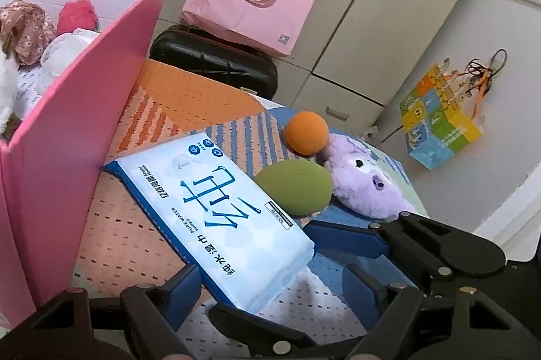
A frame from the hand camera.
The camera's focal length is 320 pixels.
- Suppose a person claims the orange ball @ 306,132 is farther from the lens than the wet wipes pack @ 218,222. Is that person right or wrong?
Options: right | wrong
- right
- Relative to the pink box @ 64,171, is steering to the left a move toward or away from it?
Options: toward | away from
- toward
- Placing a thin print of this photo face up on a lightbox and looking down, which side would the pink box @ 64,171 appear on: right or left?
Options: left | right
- left
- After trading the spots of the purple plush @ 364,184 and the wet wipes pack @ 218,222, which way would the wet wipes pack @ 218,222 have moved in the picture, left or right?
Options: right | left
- right
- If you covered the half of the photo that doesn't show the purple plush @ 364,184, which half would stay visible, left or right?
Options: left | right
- right
